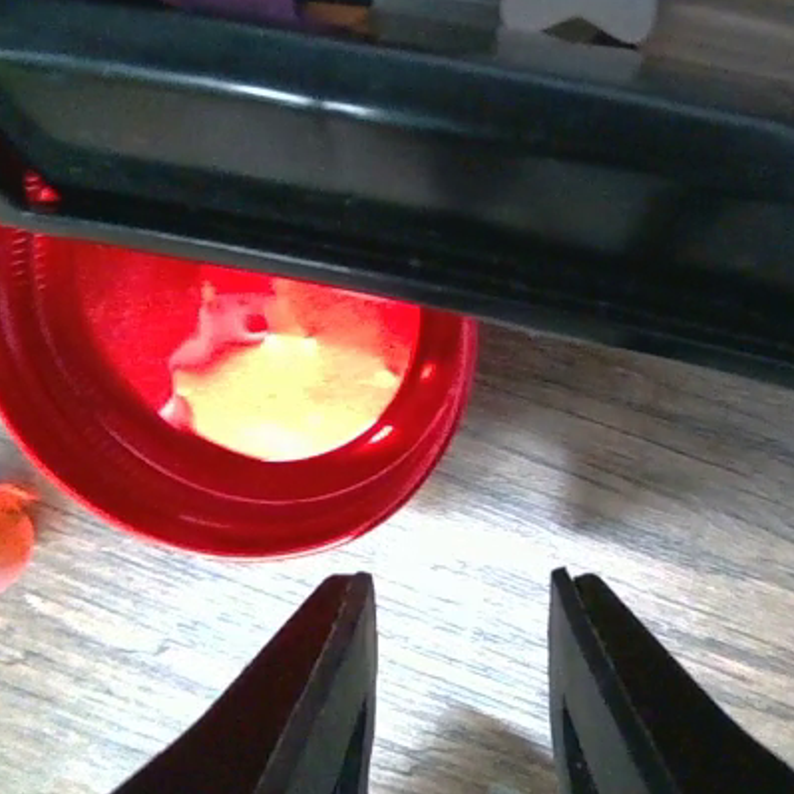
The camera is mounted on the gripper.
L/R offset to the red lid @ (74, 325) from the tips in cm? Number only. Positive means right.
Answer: -5.4
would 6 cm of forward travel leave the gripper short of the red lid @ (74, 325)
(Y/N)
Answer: N
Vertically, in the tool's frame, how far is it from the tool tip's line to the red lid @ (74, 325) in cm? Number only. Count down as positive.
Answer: -2.8
